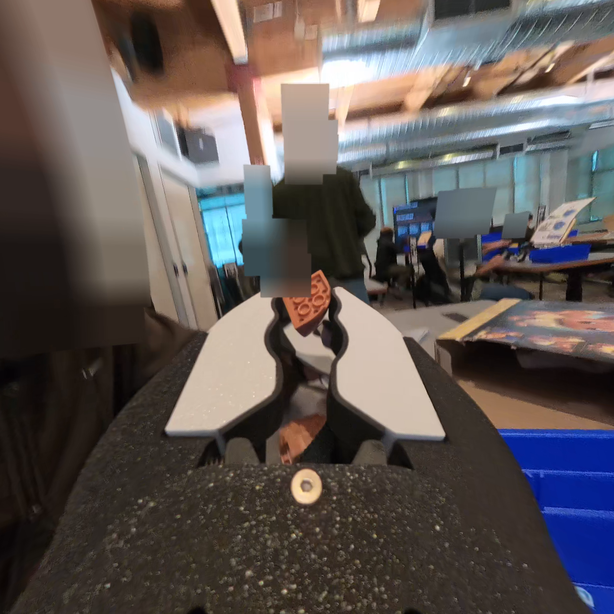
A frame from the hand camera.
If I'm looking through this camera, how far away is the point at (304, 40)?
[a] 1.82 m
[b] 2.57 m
b
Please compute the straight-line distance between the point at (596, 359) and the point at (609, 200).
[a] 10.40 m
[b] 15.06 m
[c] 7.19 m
c
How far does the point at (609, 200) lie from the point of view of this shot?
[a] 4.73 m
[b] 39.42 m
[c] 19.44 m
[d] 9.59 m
a
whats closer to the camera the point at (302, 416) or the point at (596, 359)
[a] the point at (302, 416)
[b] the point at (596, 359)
b
